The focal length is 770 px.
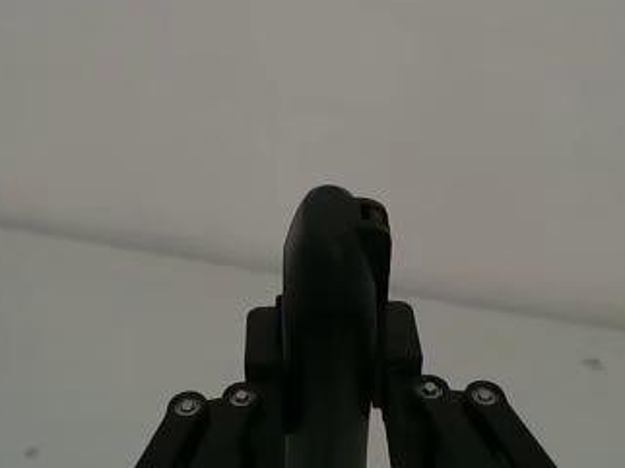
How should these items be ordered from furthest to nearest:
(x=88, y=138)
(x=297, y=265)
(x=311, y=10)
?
(x=88, y=138), (x=311, y=10), (x=297, y=265)

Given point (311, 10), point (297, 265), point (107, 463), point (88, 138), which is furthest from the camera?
point (88, 138)

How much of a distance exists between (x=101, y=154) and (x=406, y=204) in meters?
0.189

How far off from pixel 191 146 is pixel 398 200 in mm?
127

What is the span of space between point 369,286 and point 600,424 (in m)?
0.238

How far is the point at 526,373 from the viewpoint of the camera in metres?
0.372

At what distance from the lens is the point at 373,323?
0.499 feet

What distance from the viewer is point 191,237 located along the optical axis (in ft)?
1.592

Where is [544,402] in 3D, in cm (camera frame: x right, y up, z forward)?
(10.6, -7.6, 35.5)

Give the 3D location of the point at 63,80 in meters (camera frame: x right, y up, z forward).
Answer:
(-0.148, 0.091, 0.445)

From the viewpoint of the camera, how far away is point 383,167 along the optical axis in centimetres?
43.7

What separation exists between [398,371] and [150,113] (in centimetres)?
32.8

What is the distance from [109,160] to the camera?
0.468 m

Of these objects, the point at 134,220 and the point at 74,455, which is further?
the point at 134,220

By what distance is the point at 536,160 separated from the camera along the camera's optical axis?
0.417 m

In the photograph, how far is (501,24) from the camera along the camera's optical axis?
38.4cm

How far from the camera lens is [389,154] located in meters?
0.432

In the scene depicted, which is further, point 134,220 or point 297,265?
point 134,220

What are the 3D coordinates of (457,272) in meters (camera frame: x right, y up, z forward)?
(0.086, -0.023, 0.461)

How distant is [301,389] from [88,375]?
0.235 metres

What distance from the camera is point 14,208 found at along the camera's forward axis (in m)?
0.496

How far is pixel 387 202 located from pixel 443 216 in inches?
1.32

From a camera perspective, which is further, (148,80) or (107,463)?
(148,80)
